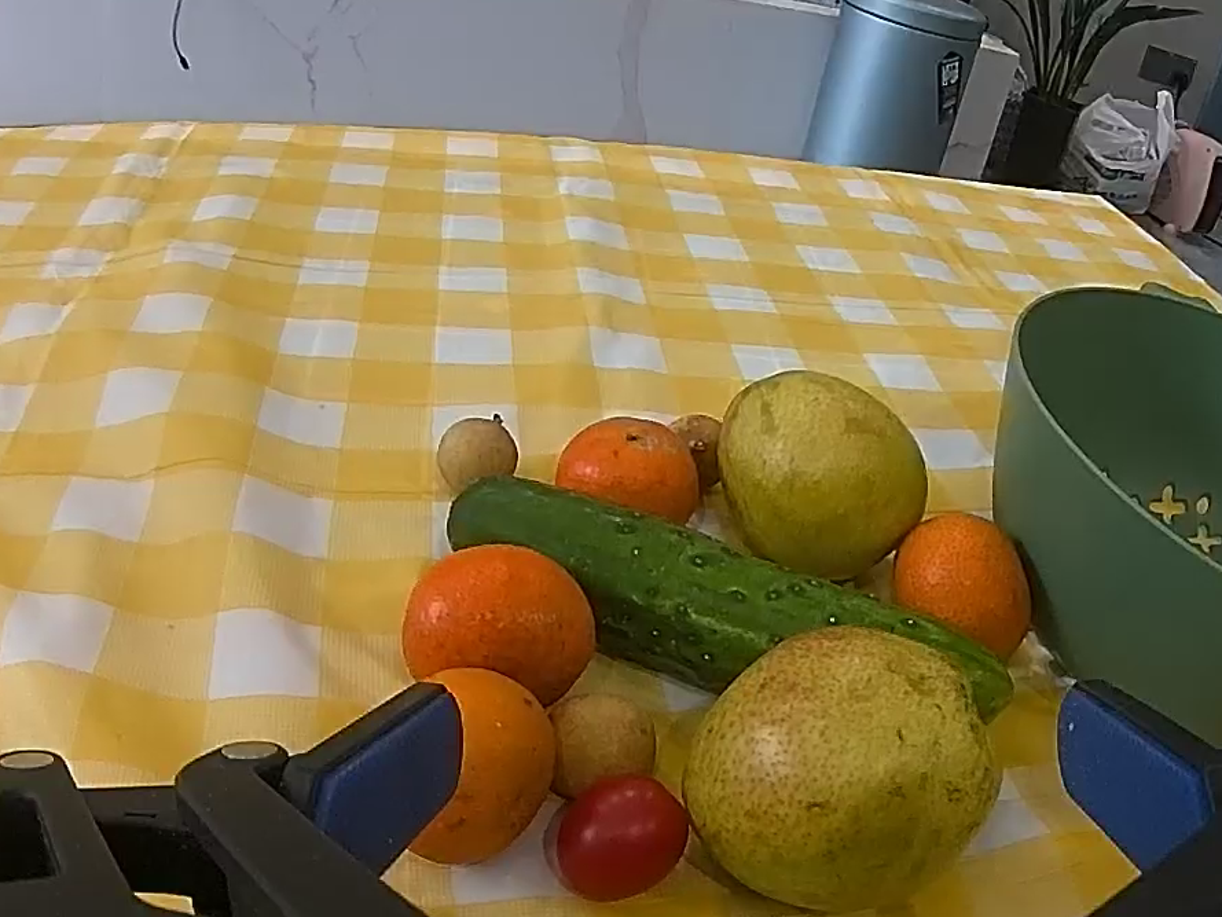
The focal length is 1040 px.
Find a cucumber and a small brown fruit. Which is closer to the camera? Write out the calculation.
Cucumber: pixel (697, 584), depth ≈ 29.1 cm
Small brown fruit: pixel (604, 740), depth ≈ 22.6 cm
Comparison: 22.6 < 29.1
Closer to the camera: small brown fruit
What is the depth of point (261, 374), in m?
0.362
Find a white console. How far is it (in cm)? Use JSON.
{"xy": [340, 14], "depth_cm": 149.6}
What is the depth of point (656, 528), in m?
0.309
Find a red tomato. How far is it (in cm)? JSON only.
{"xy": [619, 837], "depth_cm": 20.6}
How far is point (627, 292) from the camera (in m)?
0.496
